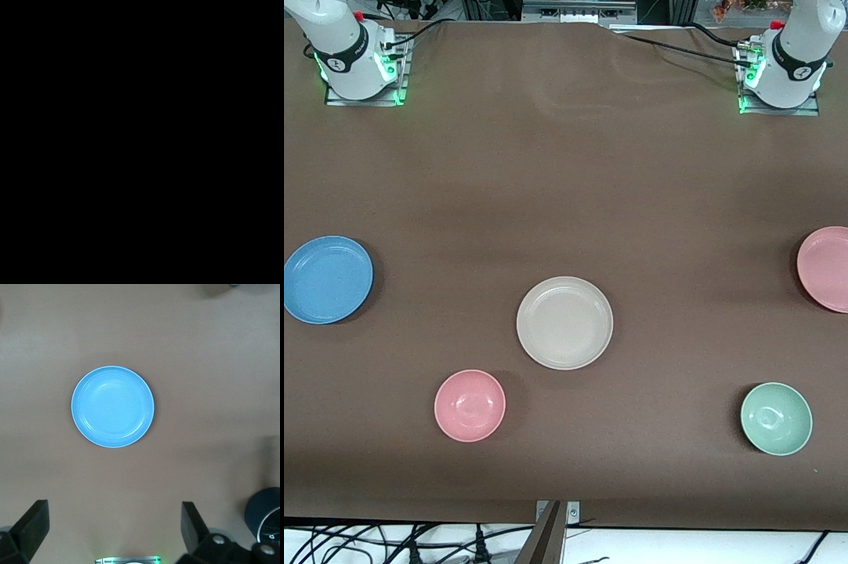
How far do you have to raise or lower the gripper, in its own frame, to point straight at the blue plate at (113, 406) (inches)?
up: 2.3
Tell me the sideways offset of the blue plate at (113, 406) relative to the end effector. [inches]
left: 1.2
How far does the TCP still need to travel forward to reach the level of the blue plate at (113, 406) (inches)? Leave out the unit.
15.7
